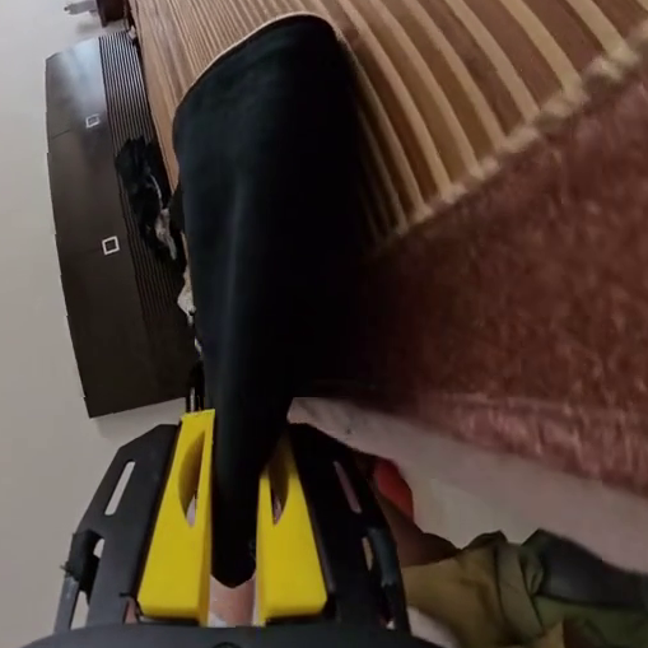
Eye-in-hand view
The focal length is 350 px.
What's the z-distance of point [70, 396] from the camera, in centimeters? It's about 156.3 centimeters away.
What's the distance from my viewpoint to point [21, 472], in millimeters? 1289 millimeters, roughly.
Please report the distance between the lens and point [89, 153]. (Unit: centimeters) Approximately 173.6 centimeters.
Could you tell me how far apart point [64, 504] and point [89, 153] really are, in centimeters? Straight line: 209.6 centimeters.
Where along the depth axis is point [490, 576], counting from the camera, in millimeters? Roughly 341 millimeters from the viewpoint.
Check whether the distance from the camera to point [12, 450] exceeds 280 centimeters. nope
